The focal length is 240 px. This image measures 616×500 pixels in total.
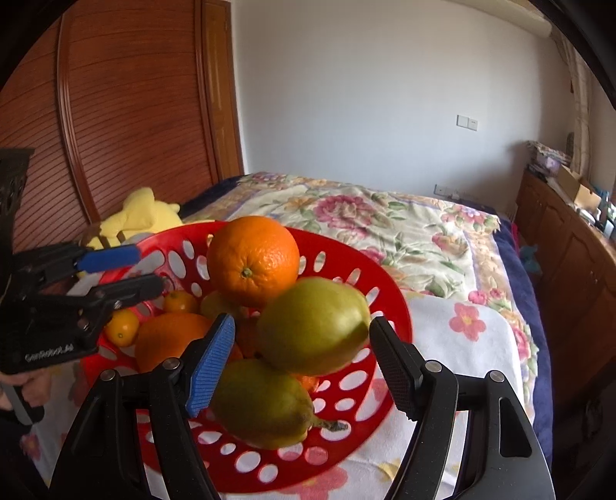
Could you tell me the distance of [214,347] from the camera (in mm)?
88

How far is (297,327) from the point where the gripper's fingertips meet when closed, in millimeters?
16

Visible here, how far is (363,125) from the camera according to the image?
1.592 metres

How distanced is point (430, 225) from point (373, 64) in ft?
4.299

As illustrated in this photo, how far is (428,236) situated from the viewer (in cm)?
83.9

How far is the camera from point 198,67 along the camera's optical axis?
30.94 inches

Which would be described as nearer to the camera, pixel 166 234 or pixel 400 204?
pixel 166 234

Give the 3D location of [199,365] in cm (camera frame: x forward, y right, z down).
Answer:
(7.3, -3.7, 4.0)

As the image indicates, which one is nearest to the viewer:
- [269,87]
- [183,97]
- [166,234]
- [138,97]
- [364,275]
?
[364,275]

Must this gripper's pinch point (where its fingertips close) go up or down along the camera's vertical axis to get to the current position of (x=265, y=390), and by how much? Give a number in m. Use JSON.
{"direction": "down", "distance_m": 0.037}

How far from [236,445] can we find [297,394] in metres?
0.063

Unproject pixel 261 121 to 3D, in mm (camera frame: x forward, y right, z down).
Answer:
(1883, -362, -1207)

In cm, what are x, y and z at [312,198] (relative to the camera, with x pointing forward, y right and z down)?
(108.6, 4.8, -26.3)

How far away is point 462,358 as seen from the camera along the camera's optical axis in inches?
7.50

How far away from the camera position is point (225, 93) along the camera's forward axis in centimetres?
162.5

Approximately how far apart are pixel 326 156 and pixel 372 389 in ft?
6.401

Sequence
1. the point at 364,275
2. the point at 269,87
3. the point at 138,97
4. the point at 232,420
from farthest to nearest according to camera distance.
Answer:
the point at 269,87 → the point at 138,97 → the point at 364,275 → the point at 232,420

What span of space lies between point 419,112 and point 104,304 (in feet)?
6.259

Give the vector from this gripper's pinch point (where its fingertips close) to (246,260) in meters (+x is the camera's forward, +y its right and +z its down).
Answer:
(0.031, -0.039, -0.032)

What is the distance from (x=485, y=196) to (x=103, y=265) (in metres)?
2.163

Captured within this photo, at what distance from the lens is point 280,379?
0.119 m

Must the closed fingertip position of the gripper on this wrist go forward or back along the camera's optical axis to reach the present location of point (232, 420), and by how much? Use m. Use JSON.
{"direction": "back", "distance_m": 0.025}

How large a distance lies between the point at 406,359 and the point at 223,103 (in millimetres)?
2189

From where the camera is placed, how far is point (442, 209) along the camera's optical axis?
0.961m

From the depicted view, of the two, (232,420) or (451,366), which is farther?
(451,366)

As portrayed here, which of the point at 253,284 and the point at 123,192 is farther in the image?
the point at 123,192

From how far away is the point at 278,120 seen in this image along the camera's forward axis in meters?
1.822
